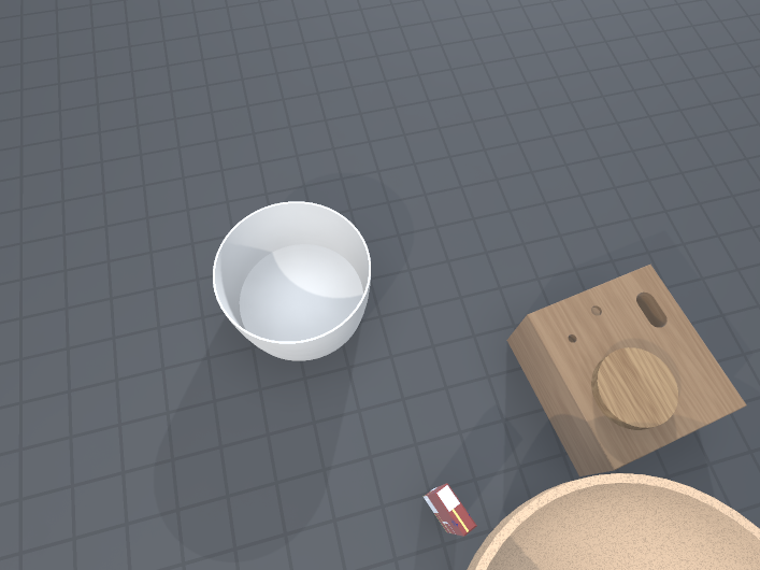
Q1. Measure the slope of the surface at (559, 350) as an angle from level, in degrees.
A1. 0°

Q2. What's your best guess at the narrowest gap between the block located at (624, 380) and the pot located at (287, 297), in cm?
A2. 10.9 cm

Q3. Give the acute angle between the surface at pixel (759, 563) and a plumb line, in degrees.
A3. 5°

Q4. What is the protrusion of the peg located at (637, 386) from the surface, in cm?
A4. 1.0 cm

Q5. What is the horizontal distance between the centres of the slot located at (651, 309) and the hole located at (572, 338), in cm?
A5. 6.2 cm

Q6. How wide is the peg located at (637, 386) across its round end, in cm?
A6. 5.0 cm

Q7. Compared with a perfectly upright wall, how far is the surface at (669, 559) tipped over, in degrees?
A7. 35°

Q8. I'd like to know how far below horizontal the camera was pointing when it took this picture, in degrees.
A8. 66°

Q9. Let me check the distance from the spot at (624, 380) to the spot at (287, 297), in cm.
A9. 24.6 cm

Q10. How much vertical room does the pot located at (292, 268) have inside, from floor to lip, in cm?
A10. 5.5 cm

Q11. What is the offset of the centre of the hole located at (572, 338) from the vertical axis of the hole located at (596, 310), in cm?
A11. 2.8 cm

